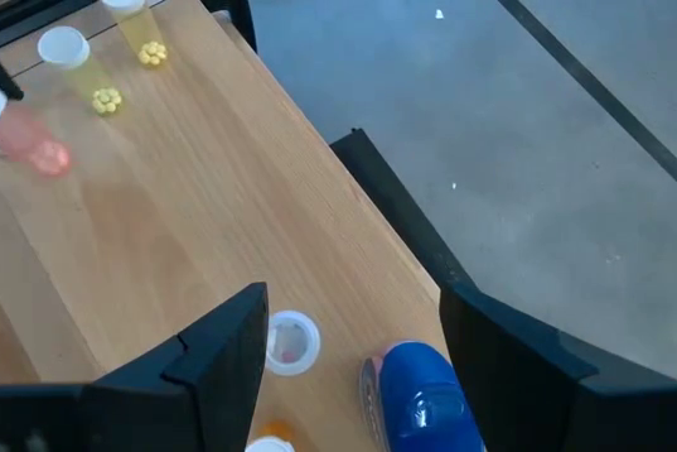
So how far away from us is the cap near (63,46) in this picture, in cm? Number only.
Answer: 23.7
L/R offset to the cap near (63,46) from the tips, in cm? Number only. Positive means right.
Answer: -16.3
